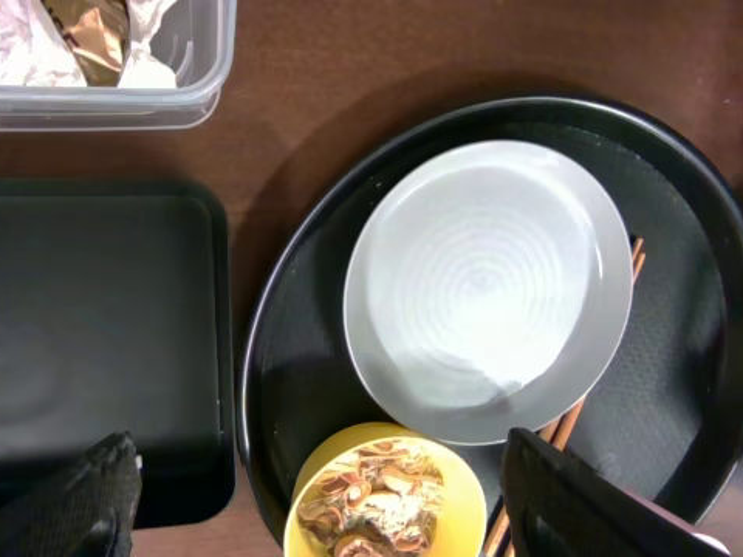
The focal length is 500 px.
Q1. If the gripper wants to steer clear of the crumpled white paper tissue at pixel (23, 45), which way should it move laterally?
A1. right

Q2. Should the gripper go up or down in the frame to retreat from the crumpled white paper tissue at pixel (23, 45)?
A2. down

